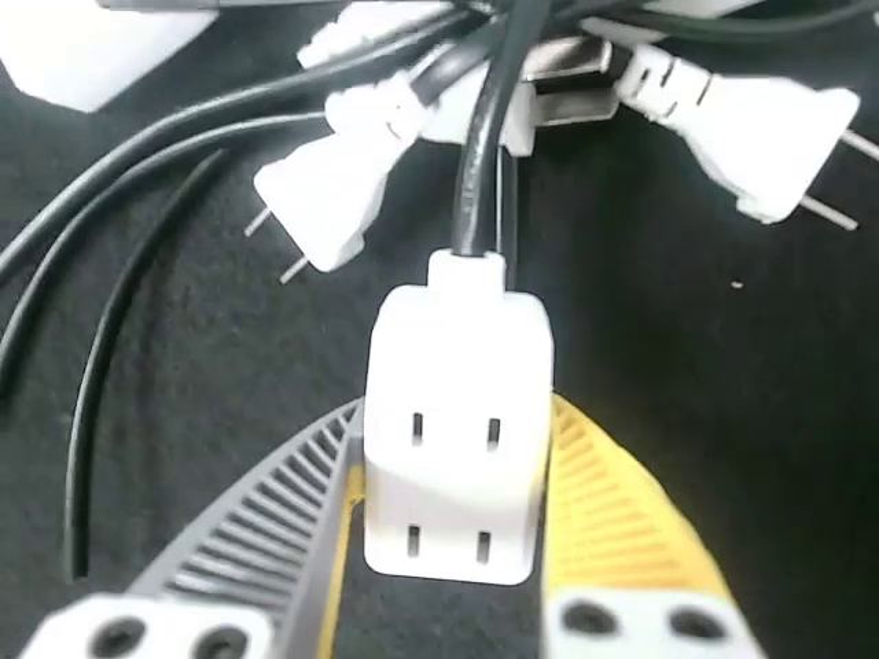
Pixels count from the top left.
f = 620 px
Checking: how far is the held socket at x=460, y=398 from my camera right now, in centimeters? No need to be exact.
10 cm, roughly.
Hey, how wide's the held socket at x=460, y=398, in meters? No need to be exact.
Probably around 0.03 m.
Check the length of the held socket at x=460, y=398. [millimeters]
Looks like 57 mm.
